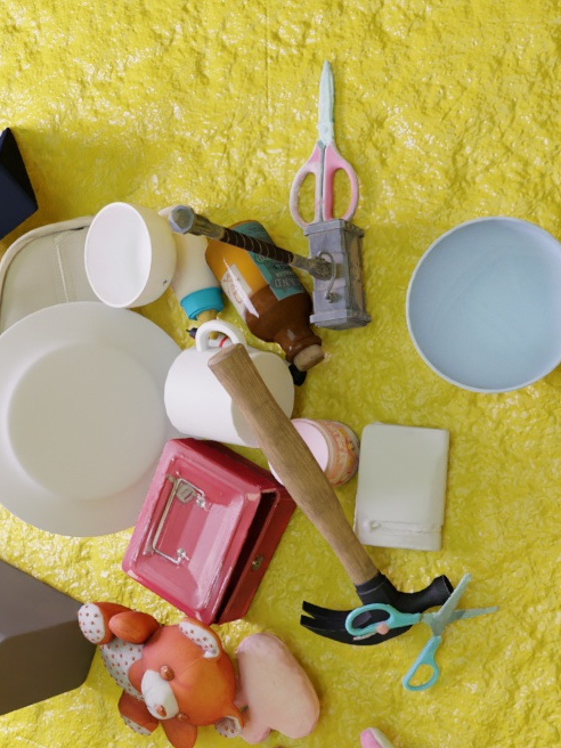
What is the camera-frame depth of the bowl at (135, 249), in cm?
105.7
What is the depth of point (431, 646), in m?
0.930
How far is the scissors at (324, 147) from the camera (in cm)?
103.6
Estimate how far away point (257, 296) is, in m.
0.989
